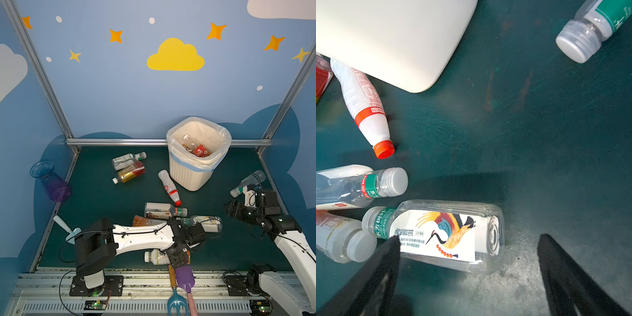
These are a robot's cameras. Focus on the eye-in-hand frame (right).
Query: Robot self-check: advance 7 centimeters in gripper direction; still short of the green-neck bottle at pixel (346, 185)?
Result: Yes
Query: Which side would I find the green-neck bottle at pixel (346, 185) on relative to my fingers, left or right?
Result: Left
